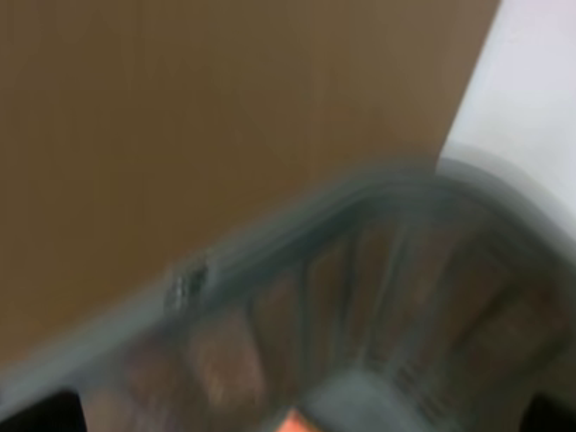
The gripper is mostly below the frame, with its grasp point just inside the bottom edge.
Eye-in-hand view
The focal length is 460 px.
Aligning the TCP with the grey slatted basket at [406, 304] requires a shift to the right.
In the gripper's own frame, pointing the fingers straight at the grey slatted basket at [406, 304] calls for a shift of 7.4 centimeters right and 10.3 centimeters down.
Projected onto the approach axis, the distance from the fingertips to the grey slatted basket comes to 20.5 centimeters.
